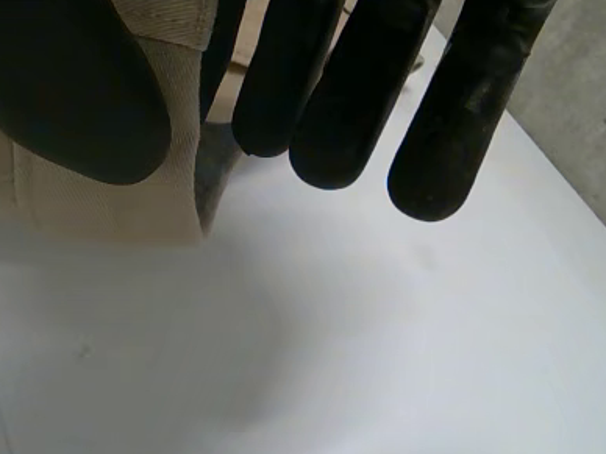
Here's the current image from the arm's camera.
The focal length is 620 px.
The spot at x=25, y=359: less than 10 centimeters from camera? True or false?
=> False.
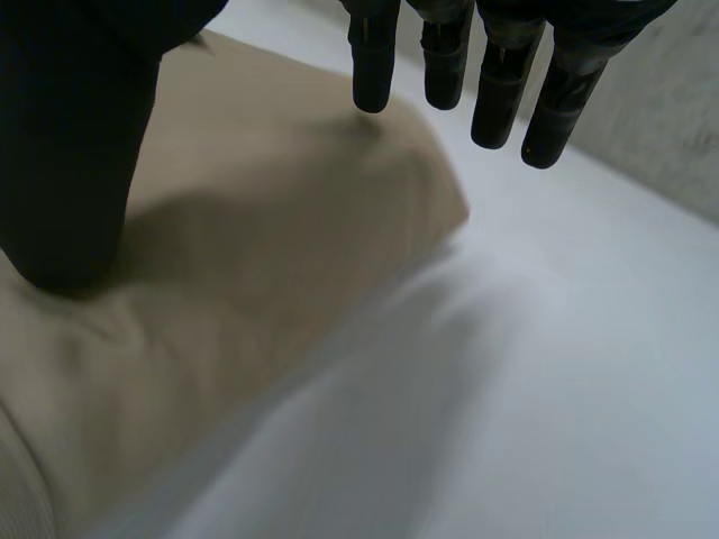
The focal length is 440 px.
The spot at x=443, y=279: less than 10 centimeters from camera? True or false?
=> False.
